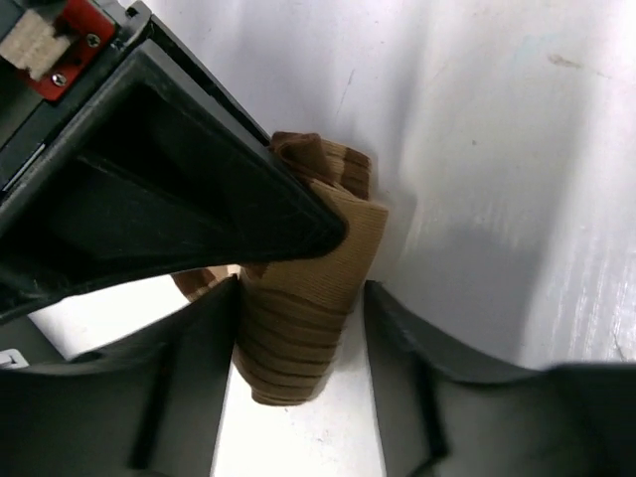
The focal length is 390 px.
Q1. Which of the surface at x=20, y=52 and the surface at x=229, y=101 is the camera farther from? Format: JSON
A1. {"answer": "surface at x=229, y=101"}

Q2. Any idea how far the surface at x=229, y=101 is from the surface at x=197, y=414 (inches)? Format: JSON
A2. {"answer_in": 3}

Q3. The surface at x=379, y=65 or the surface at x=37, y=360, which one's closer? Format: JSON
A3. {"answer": "surface at x=379, y=65"}

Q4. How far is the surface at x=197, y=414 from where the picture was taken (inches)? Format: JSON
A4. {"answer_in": 4}

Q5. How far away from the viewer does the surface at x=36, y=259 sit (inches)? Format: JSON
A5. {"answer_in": 4}

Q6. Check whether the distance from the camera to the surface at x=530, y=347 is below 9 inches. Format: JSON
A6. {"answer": true}

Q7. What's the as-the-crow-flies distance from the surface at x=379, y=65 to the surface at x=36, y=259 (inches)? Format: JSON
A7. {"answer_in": 5}

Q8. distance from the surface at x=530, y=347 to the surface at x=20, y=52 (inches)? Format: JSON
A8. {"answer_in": 6}

